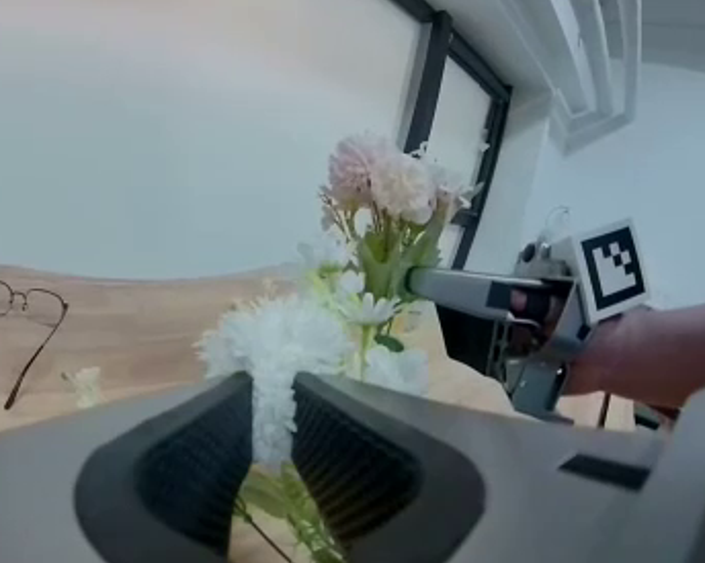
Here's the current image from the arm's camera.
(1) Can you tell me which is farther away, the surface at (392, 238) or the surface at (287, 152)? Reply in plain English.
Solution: Between the surface at (392, 238) and the surface at (287, 152), the greater distance from the camera belongs to the surface at (287, 152).
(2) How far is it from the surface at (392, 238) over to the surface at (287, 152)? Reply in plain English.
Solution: The Euclidean distance from the surface at (392, 238) to the surface at (287, 152) measures 85.6 centimetres.
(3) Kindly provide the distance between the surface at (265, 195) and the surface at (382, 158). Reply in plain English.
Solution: The 3D distance between the surface at (265, 195) and the surface at (382, 158) comes to 83.1 centimetres.
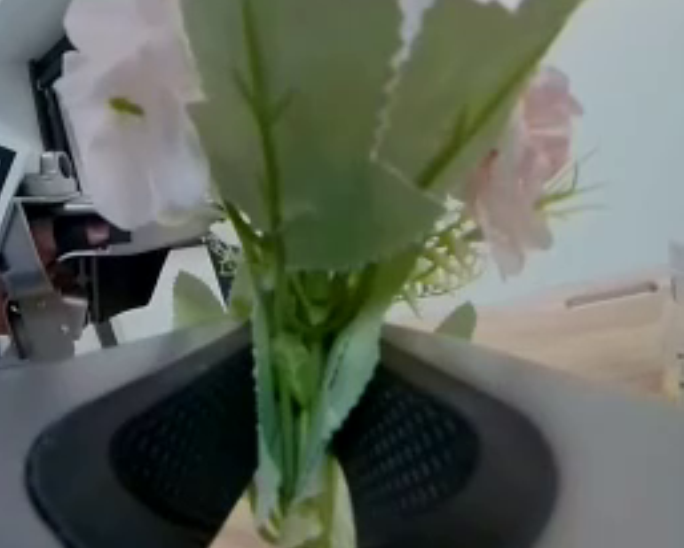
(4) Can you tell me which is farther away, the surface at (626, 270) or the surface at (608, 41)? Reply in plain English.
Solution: Between the surface at (626, 270) and the surface at (608, 41), the greater distance from the camera belongs to the surface at (626, 270).
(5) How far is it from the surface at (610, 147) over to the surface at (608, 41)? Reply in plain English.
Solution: The Euclidean distance from the surface at (610, 147) to the surface at (608, 41) measures 22.0 centimetres.
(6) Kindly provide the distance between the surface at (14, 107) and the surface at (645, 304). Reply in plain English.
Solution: The 3D distance between the surface at (14, 107) and the surface at (645, 304) comes to 208.4 centimetres.
